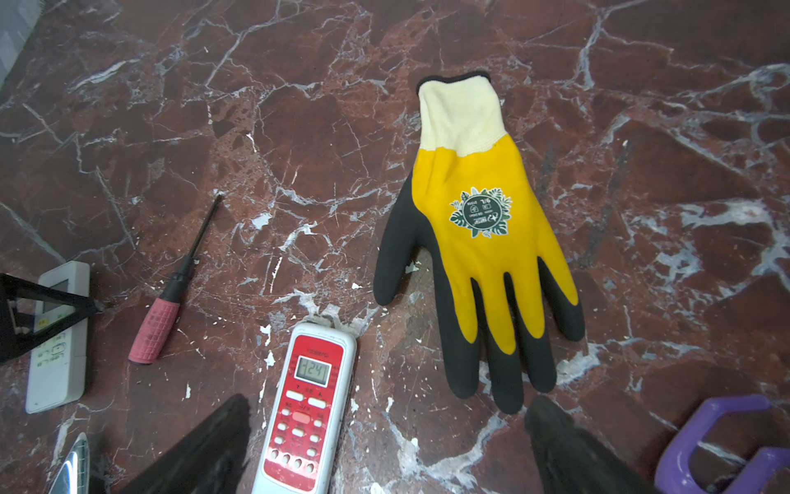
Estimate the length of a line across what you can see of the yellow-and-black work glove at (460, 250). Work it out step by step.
Real size ≈ 13.6 cm
Endpoints: (373, 287), (544, 215)
Size in the image = sqrt((544 - 373)^2 + (287 - 215)^2) = 186 px
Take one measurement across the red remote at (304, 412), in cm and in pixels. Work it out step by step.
Real size ≈ 5.3 cm
Endpoints: (274, 405), (340, 422)
Size in the image = sqrt((340 - 274)^2 + (422 - 405)^2) = 68 px
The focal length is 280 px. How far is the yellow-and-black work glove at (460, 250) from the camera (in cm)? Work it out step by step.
Depth = focal length * real size / size in the image = 280 * 13.6 / 186 = 20.5 cm
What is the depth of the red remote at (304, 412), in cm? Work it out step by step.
Depth = focal length * real size / size in the image = 280 * 5.3 / 68 = 21.8 cm
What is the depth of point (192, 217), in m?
0.299
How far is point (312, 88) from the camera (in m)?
0.308
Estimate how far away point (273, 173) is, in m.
0.290
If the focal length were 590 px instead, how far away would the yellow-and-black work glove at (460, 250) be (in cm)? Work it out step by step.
Depth = focal length * real size / size in the image = 590 * 13.6 / 186 = 43.1 cm
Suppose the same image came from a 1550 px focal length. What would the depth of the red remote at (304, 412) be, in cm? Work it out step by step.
Depth = focal length * real size / size in the image = 1550 * 5.3 / 68 = 120.8 cm
